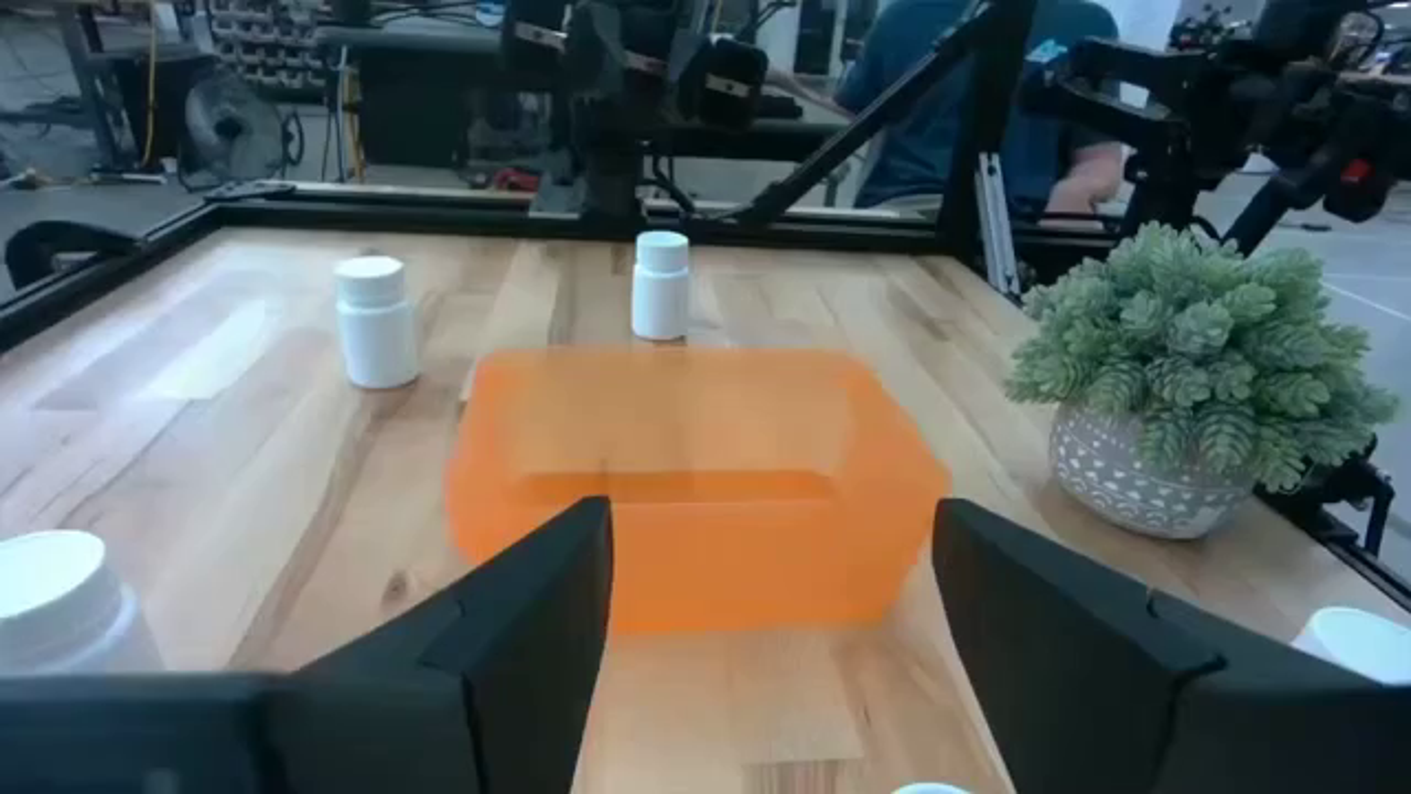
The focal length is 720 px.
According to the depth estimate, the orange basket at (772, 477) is 376 millimeters from the camera.
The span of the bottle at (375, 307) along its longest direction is 77 millimeters.
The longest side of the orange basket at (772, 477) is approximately 188 millimeters.
